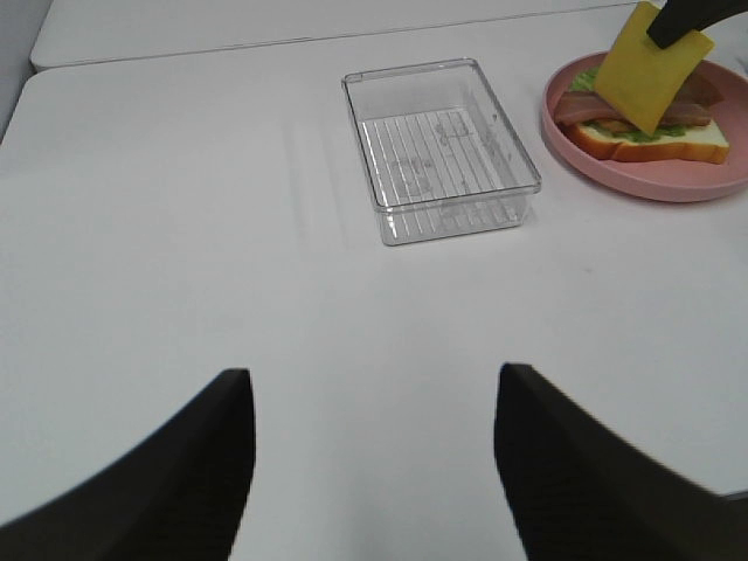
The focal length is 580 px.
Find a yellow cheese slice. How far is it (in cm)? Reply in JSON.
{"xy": [639, 78], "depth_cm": 49.6}
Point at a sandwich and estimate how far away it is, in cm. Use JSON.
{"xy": [686, 134], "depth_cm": 52.1}
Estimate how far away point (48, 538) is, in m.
0.06
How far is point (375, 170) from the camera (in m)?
0.54
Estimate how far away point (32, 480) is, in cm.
35.7
